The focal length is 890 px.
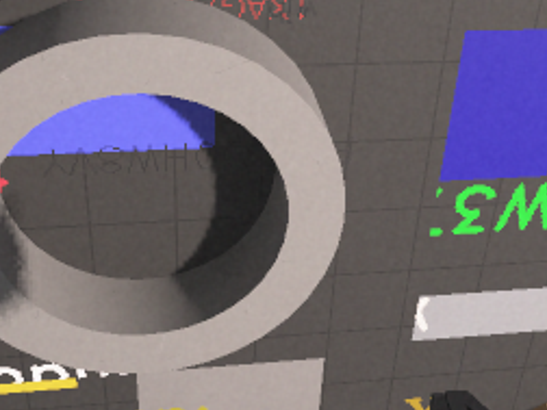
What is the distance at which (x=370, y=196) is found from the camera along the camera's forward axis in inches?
10.41

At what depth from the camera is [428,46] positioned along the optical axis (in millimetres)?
238

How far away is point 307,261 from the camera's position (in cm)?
24.4

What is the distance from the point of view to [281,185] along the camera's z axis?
0.800 feet

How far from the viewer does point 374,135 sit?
25.2 cm

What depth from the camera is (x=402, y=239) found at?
276mm

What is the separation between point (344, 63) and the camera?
237 millimetres

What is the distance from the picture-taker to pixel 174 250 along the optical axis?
26.6cm
